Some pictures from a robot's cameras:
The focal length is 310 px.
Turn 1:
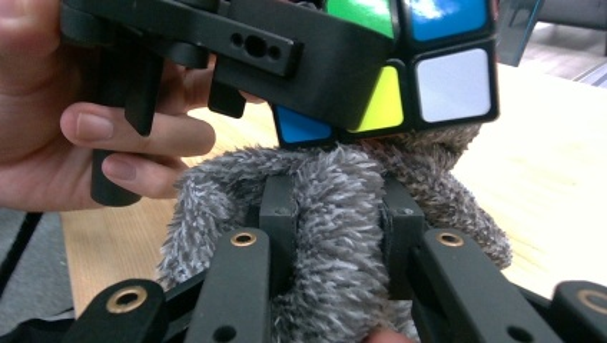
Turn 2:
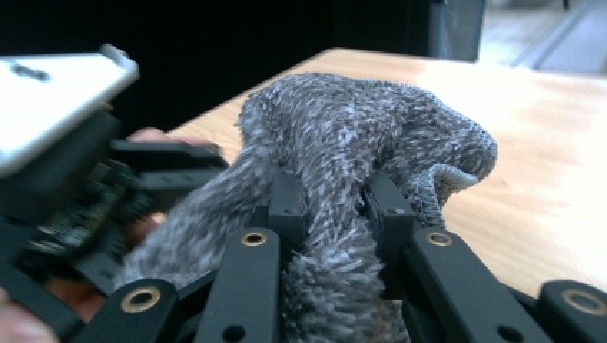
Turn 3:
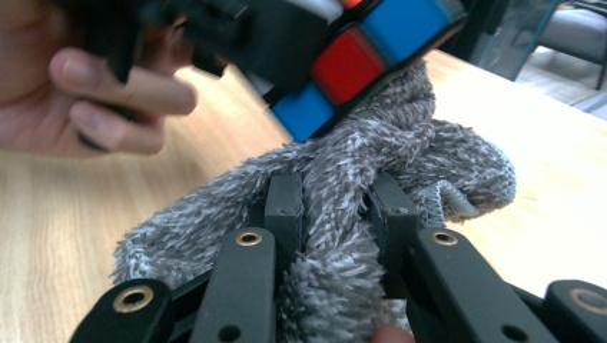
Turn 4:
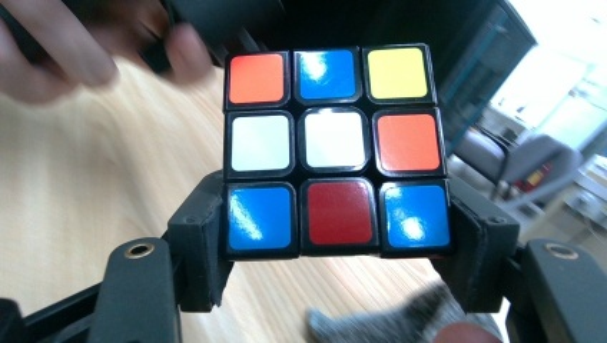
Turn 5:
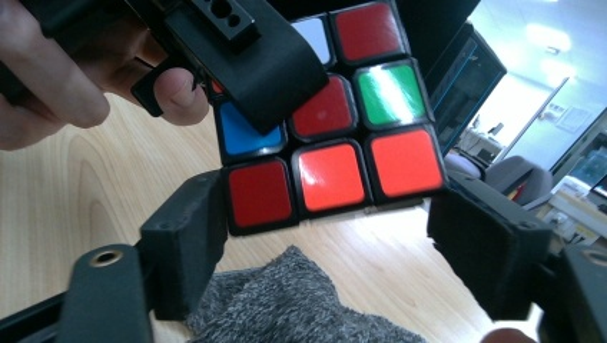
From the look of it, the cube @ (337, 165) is 0.066 metres from the camera.
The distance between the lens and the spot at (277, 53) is 0.062 metres.
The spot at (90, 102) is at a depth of 0.113 metres.
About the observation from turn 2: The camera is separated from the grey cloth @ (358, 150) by 0.088 metres.
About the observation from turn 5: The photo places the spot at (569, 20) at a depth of 2.958 metres.
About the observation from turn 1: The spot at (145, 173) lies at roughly 0.137 metres from the camera.
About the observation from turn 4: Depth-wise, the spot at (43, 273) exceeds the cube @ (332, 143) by 0.058 metres.
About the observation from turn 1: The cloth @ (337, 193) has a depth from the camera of 0.078 metres.
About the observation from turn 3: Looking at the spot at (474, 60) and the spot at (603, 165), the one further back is the spot at (474, 60).
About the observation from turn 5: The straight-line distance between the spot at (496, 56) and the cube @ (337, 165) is 1.734 metres.
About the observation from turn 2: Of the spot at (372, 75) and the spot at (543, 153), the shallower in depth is the spot at (543, 153).
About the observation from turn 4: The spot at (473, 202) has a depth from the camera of 0.077 metres.
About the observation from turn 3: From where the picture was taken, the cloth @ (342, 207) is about 0.079 metres away.
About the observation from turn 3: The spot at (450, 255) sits 0.064 metres from the camera.
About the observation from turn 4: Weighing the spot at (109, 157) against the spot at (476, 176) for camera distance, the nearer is the spot at (109, 157).
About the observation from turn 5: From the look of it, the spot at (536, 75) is 3.406 metres from the camera.
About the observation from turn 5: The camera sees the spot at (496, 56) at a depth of 1.447 metres.
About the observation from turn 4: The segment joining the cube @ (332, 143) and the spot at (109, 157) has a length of 0.204 metres.
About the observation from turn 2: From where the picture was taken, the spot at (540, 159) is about 0.285 metres away.
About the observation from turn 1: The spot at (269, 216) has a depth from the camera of 0.074 metres.
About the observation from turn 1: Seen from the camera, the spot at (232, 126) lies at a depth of 0.356 metres.
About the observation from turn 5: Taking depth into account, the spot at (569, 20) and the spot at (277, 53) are 4.111 metres apart.
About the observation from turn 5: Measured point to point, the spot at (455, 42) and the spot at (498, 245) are 1.428 metres apart.
